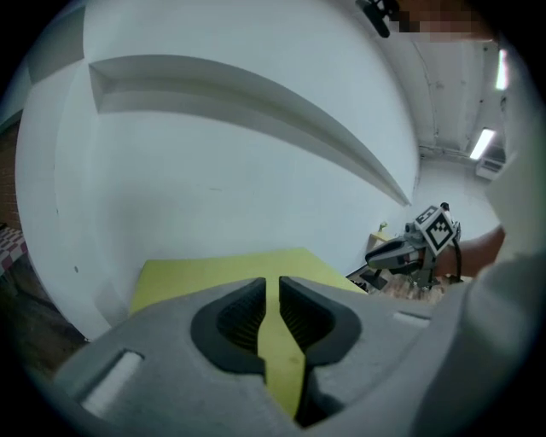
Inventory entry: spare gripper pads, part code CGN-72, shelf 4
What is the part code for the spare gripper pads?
The part code for the spare gripper pads is CGN-72.
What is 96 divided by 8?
It's 12
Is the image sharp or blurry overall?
Blurry
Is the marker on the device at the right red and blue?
No, the marker on the device at the right is black and white.
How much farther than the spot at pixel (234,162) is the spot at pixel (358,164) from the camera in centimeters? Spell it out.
Forty-two centimetres
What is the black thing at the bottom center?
A pair of gripper fingers
